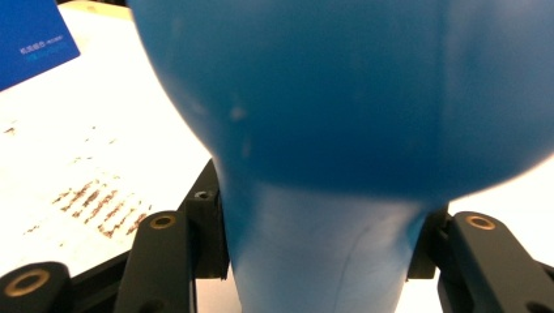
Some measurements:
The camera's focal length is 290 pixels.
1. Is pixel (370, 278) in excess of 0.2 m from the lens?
No.
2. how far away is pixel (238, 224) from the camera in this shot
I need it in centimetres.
6.7 cm.
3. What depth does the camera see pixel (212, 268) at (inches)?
3.2 in.
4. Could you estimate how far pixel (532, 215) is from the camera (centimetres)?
17.9 cm.
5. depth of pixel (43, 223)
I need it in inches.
7.3 in.
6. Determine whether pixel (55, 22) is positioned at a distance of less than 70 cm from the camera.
Yes.
